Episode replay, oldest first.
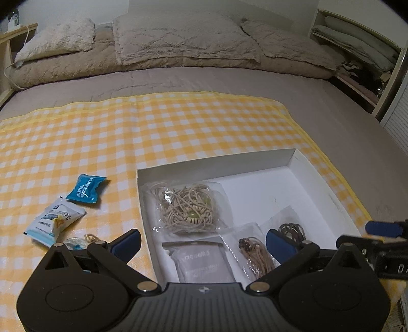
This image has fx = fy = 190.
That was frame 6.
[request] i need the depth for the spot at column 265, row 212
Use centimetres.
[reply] around 30.4 centimeters
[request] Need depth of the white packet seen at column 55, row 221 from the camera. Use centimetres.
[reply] around 20.2 centimeters
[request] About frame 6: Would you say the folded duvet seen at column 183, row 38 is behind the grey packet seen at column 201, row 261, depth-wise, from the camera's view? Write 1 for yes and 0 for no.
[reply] 1
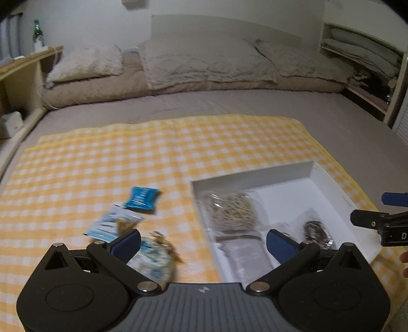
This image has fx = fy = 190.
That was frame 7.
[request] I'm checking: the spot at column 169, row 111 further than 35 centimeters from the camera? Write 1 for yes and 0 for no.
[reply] 1
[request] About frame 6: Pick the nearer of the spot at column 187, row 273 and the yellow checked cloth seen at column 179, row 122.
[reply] the spot at column 187, row 273
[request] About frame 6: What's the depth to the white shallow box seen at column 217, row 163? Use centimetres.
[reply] around 31.1 centimeters
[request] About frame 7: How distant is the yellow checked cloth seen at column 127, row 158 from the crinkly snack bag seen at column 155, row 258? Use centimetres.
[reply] around 29.8 centimeters
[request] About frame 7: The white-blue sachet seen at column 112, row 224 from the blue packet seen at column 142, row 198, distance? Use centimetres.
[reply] around 8.3 centimeters
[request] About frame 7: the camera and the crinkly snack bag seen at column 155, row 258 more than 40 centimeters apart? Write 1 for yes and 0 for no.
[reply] 0
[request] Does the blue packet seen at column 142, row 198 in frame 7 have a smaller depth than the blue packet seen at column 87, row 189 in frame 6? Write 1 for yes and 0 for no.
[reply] 0
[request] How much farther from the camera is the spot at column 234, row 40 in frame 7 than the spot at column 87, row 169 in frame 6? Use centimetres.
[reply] 60.3 centimeters
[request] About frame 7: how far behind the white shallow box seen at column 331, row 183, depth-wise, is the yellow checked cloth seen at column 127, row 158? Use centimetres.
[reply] around 8.5 centimeters
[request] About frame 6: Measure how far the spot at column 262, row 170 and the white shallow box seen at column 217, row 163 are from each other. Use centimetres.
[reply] around 11.1 centimeters
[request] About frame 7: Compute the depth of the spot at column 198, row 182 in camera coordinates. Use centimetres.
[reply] around 34.0 centimeters
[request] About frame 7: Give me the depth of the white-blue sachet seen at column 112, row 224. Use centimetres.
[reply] around 27.9 centimeters
